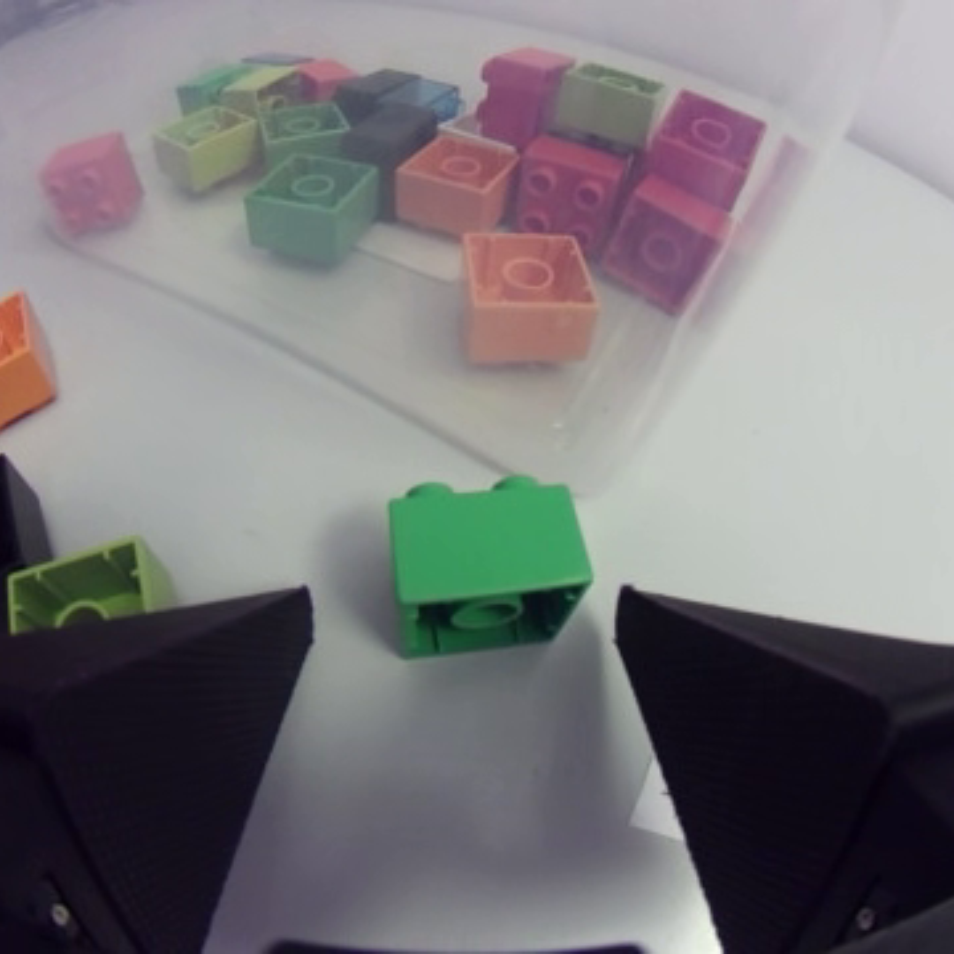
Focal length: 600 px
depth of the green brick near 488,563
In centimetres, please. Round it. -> 9 centimetres or so.
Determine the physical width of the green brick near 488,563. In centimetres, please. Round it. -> roughly 3 centimetres
